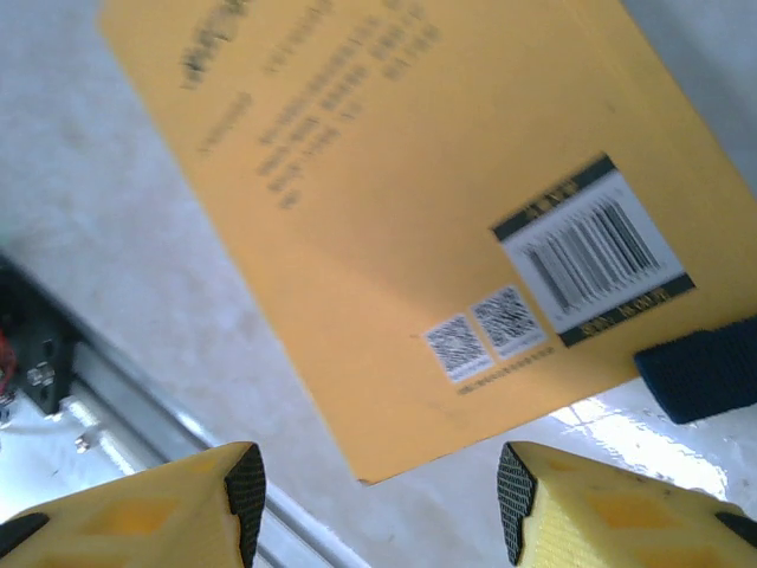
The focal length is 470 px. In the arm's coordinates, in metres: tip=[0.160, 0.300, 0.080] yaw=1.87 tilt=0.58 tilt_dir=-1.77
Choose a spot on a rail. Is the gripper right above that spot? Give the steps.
Rail: pixel (118, 402)
Where the gripper would land: (471, 378)
Offset right in the picture ≈ -0.210 m
Offset up in the picture ≈ -0.059 m
Picture right, in the arm's axes = (cos(yaw), sin(yaw)) = (cos(1.87), sin(1.87)) = (-0.295, 0.956)
Picture up, in the arm's axes = (-sin(yaw), cos(yaw)) = (-0.956, -0.295)
Move = offset right * picture right + offset up * picture up = -0.210 * (-0.295, 0.956) + (-0.059) * (-0.956, -0.295) = (0.118, -0.183) m
Goal = tip + move = (0.160, 0.300) + (0.118, -0.183) = (0.278, 0.117) m
Length of the move = sqrt(0.118^2 + (-0.183)^2) = 0.218 m
Lined up (within 0.02 m)? 0.218 >= 0.02, so no
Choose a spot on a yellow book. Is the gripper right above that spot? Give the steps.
Yellow book: pixel (402, 178)
Where the gripper would land: (471, 378)
Offset right in the picture ≈ -0.023 m
Offset up in the picture ≈ 0.058 m
Picture right, in the arm's axes = (cos(yaw), sin(yaw)) = (cos(1.87), sin(1.87)) = (-0.295, 0.956)
Picture up, in the arm's axes = (-sin(yaw), cos(yaw)) = (-0.956, -0.295)
Move = offset right * picture right + offset up * picture up = -0.023 * (-0.295, 0.956) + 0.058 * (-0.956, -0.295) = (-0.049, -0.039) m
Goal = tip + move = (0.160, 0.300) + (-0.049, -0.039) = (0.111, 0.261) m
Length of the move = sqrt((-0.049)^2 + (-0.039)^2) = 0.063 m
Lined up (within 0.02 m)? 0.063 >= 0.02, so no
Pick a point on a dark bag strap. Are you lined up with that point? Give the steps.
Dark bag strap: pixel (698, 373)
Where the gripper would land: (471, 378)
Offset right in the picture ≈ 0.056 m
Offset up in the picture ≈ 0.011 m
Picture right, in the arm's axes = (cos(yaw), sin(yaw)) = (cos(1.87), sin(1.87)) = (-0.295, 0.956)
Picture up, in the arm's axes = (-sin(yaw), cos(yaw)) = (-0.956, -0.295)
Move = offset right * picture right + offset up * picture up = 0.056 * (-0.295, 0.956) + 0.011 * (-0.956, -0.295) = (-0.027, 0.050) m
Goal = tip + move = (0.160, 0.300) + (-0.027, 0.050) = (0.133, 0.350) m
Length of the move = sqrt((-0.027)^2 + 0.050^2) = 0.057 m
Lined up (within 0.02 m)? 0.057 >= 0.02, so no
